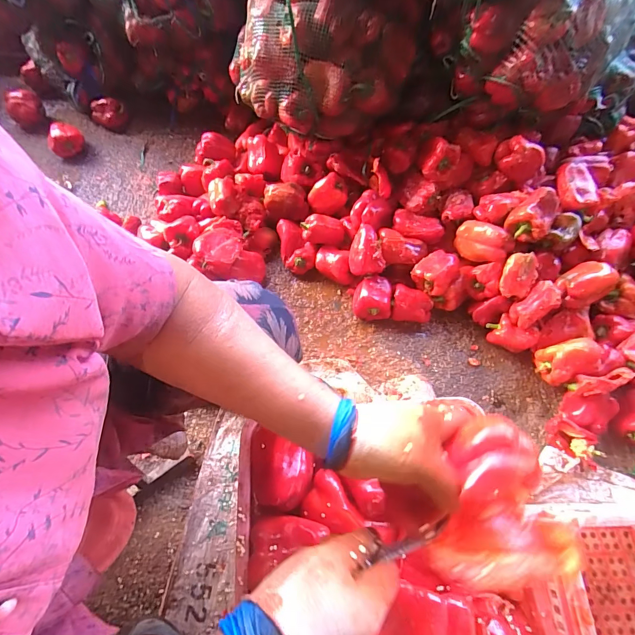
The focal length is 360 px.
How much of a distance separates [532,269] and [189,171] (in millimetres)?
921

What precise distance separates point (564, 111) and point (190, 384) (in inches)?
43.31

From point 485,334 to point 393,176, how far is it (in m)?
0.492

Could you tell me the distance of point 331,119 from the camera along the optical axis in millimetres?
884

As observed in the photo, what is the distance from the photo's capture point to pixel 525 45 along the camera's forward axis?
2.648 feet

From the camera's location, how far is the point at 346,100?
0.852 m

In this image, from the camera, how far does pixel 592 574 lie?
649 millimetres

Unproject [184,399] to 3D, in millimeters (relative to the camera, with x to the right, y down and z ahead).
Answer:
(-138, 85, 364)

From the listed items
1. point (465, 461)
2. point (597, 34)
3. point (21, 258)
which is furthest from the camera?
point (597, 34)

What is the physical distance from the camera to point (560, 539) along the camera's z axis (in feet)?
0.933

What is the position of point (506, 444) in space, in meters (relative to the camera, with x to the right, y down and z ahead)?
(0.153, 0.104, 0.295)

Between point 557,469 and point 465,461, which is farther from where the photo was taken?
point 557,469

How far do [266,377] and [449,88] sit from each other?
3.216ft

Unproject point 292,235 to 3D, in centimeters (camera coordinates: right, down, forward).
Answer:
(-6.9, -21.6, 95.8)

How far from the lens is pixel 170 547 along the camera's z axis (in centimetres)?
65.8

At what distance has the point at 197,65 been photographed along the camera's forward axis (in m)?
1.080

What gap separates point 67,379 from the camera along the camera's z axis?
0.194 metres

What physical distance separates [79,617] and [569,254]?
1.119 m

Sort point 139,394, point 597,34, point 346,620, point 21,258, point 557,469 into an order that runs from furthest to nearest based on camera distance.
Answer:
point 597,34 > point 557,469 > point 139,394 > point 346,620 > point 21,258

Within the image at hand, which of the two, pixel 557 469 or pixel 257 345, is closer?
pixel 257 345

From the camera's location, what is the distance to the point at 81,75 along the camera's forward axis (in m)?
1.137

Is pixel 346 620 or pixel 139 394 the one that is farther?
pixel 139 394

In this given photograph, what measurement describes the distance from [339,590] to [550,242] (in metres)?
0.896
